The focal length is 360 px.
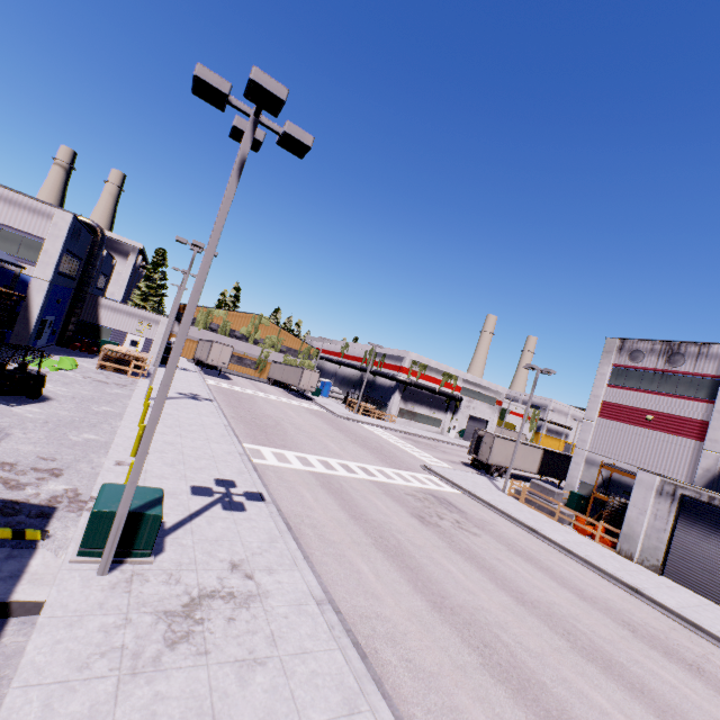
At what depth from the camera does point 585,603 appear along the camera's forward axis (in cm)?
1322

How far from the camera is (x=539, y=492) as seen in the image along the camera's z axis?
987 inches

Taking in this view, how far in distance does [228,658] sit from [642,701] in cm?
1003

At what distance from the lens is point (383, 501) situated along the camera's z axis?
17547 millimetres

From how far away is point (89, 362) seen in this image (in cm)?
2814

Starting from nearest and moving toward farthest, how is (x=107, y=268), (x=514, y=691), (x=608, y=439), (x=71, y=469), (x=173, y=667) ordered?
1. (x=173, y=667)
2. (x=514, y=691)
3. (x=71, y=469)
4. (x=608, y=439)
5. (x=107, y=268)

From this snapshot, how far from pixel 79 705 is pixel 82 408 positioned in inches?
609

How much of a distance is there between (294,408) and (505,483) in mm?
21593

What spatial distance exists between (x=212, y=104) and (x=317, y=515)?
12.8 m

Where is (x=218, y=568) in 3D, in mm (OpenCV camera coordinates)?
(-3269, 4832, 8336)

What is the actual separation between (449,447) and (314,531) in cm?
3823

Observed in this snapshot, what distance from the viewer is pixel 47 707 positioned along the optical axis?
181 inches

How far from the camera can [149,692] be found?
5168mm

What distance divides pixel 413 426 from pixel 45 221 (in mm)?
47730

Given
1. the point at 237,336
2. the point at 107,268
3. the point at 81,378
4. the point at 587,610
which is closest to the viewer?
the point at 587,610

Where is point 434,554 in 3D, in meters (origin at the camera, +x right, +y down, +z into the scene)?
(2.79, 7.23, 13.41)

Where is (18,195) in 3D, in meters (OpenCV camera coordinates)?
(-22.70, -10.96, 23.94)

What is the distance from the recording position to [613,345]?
31.0 meters

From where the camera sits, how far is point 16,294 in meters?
13.7

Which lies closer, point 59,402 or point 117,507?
point 117,507

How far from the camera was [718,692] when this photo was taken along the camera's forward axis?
33.3 feet

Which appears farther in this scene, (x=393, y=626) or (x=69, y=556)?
(x=393, y=626)

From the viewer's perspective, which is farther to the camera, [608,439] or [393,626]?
[608,439]
